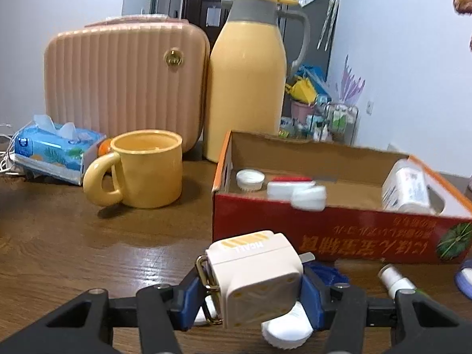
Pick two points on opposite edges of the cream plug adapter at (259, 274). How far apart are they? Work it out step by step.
Real size: about 4.4 cm
Edge pixels: (210, 292), (300, 260)
Apparent size = sqrt((300 - 210)^2 + (292 - 260)^2) = 96 px
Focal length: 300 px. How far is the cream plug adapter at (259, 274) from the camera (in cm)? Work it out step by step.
Depth = focal length * real size / apparent size = 300 * 4.4 / 96 = 13.8 cm
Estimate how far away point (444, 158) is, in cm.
105.2
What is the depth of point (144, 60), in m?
0.426
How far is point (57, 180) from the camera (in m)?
0.402
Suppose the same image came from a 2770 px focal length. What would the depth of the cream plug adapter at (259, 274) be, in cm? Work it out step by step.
Depth = focal length * real size / apparent size = 2770 * 4.4 / 96 = 127.0 cm
